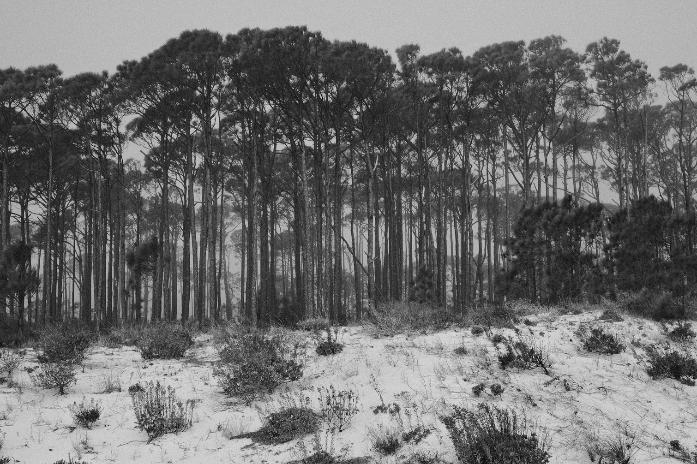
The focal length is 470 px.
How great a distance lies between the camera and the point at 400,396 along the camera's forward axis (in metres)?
6.23

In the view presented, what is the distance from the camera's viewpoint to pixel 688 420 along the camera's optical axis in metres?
5.48

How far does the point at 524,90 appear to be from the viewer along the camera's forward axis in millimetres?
21308

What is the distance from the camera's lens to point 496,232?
2599cm

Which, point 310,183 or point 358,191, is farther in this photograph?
point 358,191

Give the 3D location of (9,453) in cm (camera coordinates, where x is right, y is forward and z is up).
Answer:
(-402, 552, -262)

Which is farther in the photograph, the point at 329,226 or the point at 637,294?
the point at 329,226

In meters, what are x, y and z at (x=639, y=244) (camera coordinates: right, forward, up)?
(7.63, 12.16, -0.34)

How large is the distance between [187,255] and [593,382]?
18.0 m

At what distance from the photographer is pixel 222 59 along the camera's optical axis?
18060mm

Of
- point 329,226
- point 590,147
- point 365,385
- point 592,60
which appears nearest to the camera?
point 365,385

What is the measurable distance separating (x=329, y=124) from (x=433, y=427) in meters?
16.4

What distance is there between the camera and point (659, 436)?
5135mm

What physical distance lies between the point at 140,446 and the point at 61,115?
19.5m

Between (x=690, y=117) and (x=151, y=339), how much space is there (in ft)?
95.8

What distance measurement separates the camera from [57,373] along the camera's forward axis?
728 centimetres

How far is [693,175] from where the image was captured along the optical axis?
3021cm

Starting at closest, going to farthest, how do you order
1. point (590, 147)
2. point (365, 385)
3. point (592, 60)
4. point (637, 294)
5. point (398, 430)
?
point (398, 430), point (365, 385), point (637, 294), point (592, 60), point (590, 147)

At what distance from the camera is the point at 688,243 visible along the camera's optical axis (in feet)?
41.3

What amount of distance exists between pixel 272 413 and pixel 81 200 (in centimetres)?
2735

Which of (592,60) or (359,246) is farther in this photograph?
(359,246)

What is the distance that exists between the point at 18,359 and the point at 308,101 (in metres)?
12.9

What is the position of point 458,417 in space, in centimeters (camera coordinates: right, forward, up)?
(119, 501, -202)
